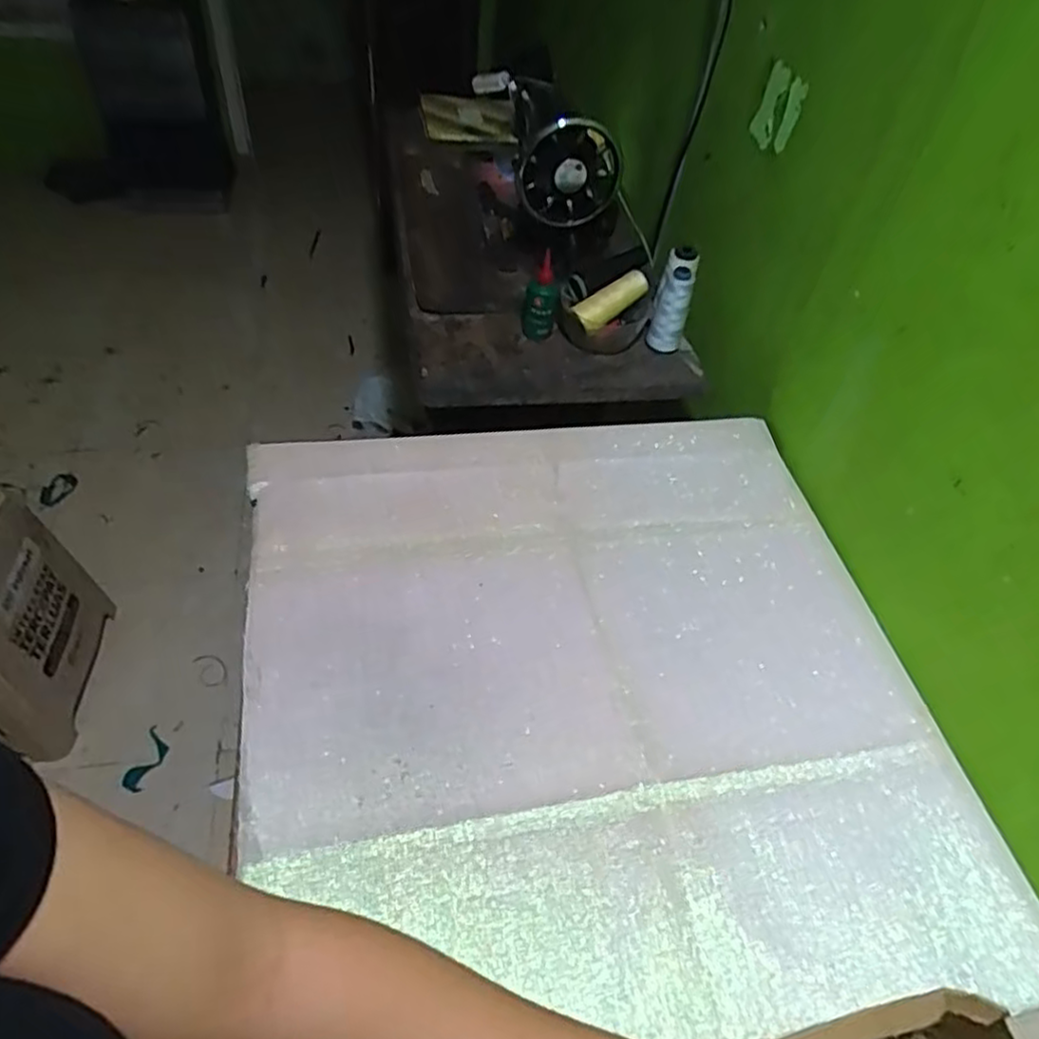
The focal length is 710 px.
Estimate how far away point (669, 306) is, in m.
0.926
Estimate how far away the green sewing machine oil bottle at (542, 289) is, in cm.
93.0
